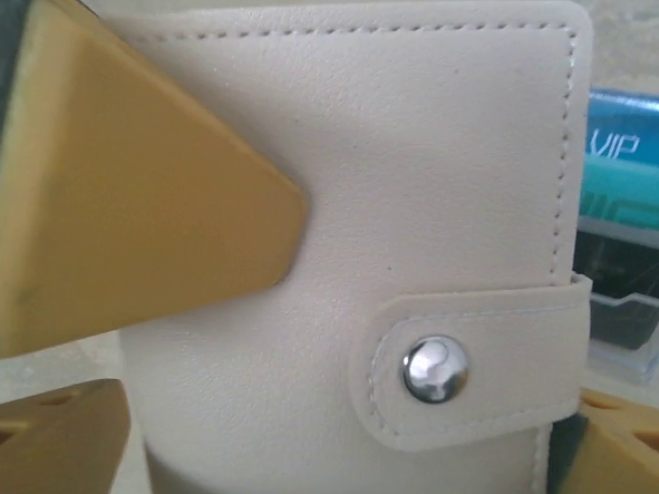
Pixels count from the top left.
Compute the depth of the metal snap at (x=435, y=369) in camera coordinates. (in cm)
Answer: 6.2 cm.
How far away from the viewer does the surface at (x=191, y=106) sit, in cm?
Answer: Close to 4.8 cm.
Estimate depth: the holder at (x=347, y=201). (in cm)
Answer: Depth: 6.4 cm.
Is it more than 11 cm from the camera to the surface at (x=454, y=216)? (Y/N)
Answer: N
